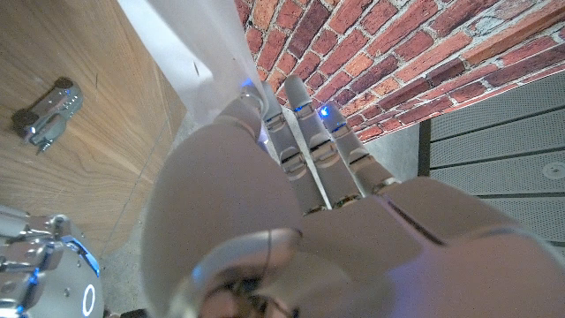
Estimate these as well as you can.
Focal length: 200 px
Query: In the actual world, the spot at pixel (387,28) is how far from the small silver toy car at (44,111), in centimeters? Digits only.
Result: 69.8
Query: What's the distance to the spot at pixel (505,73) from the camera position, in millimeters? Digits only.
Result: 558
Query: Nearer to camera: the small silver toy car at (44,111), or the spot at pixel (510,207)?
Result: small silver toy car at (44,111)
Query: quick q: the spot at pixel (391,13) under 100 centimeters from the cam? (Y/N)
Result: Y.
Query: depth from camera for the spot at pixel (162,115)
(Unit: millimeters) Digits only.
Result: 554
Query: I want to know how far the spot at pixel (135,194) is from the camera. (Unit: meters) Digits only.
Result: 0.577
